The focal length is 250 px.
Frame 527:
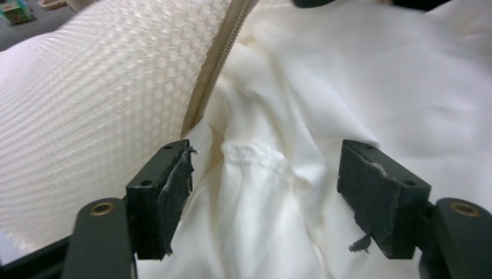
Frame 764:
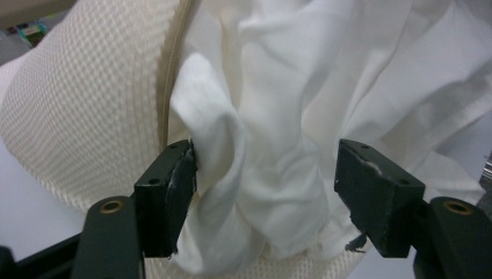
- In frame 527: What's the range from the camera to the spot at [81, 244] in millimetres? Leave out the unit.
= 51
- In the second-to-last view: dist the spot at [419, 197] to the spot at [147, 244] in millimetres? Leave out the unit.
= 76
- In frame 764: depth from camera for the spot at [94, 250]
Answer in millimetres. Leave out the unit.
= 53
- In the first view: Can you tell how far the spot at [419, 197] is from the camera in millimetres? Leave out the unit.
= 69
